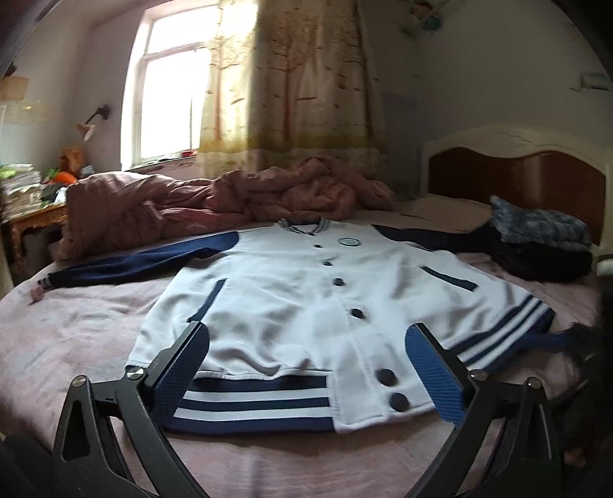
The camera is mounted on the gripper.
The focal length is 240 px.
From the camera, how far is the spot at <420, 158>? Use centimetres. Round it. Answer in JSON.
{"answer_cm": 148}
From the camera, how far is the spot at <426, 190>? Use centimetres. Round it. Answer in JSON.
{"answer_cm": 147}
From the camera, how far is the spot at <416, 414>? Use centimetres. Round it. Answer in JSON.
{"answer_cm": 14}
